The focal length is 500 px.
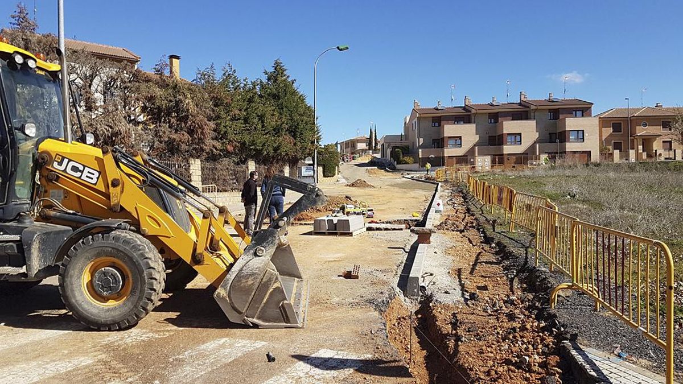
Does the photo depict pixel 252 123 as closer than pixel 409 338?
No

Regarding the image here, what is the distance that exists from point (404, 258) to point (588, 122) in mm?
61636

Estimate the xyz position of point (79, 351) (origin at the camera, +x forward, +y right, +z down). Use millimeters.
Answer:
(4852, -2538, 1552)

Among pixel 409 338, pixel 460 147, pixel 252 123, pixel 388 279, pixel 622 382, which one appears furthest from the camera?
pixel 460 147

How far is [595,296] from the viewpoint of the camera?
561 cm

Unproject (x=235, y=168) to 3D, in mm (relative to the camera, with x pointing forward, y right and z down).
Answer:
(23344, -4930, -1090)

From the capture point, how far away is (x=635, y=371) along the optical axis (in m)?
4.11

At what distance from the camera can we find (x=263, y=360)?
4586mm

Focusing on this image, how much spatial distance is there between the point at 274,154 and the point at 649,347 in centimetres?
2713

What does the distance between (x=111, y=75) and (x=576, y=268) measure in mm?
20379

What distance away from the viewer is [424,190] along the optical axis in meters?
34.8

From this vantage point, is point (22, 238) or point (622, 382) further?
point (22, 238)

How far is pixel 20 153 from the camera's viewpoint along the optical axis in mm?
5656

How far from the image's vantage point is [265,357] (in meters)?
4.65

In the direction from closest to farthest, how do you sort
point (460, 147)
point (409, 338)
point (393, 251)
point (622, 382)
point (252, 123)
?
point (622, 382), point (409, 338), point (393, 251), point (252, 123), point (460, 147)

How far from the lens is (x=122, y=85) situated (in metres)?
21.7

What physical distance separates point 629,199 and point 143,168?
15159 mm

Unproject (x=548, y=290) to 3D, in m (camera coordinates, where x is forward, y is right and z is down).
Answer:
(6.89, 2.86, 1.36)

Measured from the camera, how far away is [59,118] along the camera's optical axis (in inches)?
250

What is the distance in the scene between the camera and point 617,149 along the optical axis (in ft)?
236

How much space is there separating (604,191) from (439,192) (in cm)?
1026

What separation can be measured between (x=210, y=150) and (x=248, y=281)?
19.6 metres

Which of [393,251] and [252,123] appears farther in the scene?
[252,123]
